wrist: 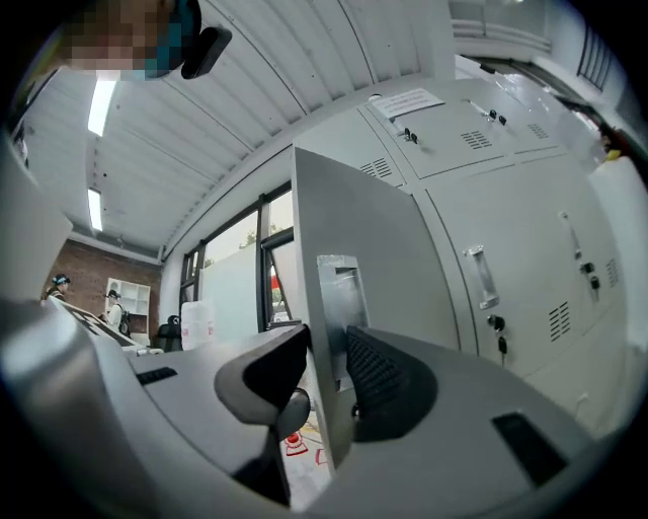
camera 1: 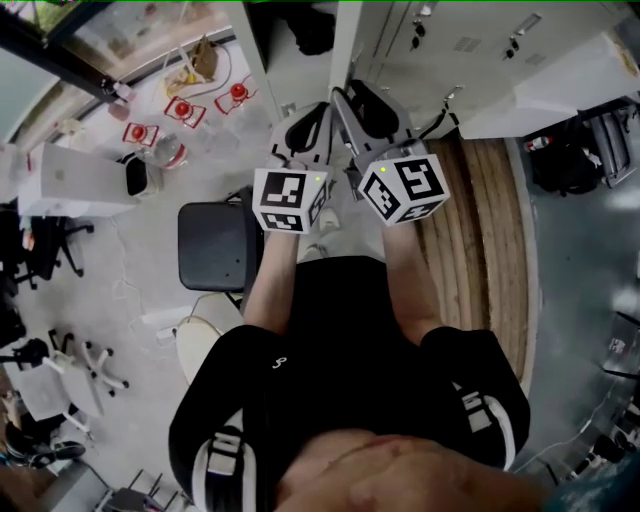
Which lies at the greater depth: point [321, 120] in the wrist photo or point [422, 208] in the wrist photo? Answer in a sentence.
Point [321, 120] in the wrist photo lies farther out.
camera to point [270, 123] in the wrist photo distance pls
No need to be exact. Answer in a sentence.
Its depth is about 1.2 meters.
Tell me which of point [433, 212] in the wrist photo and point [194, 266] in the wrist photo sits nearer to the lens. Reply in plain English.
Point [433, 212] in the wrist photo, by the look of it.
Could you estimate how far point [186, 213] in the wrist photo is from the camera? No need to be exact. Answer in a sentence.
Its depth is about 2.1 meters.
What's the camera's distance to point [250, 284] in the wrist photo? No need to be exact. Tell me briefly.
1.6 meters from the camera.
